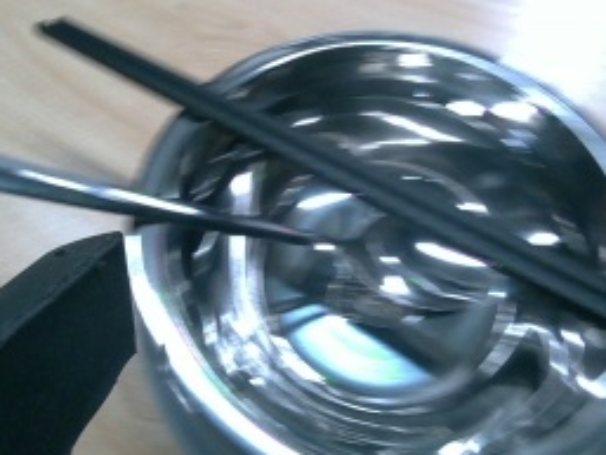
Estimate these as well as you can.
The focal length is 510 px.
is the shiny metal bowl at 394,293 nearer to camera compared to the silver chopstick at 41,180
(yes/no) no
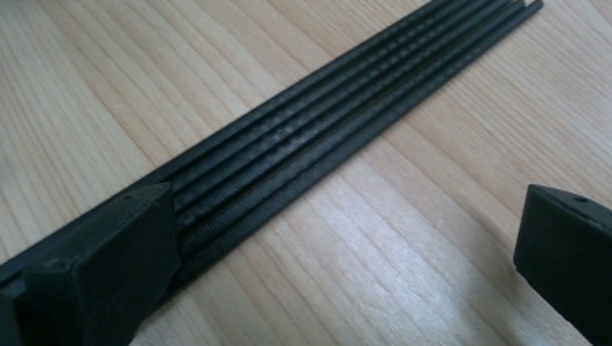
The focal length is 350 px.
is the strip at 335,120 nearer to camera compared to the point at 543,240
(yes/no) no
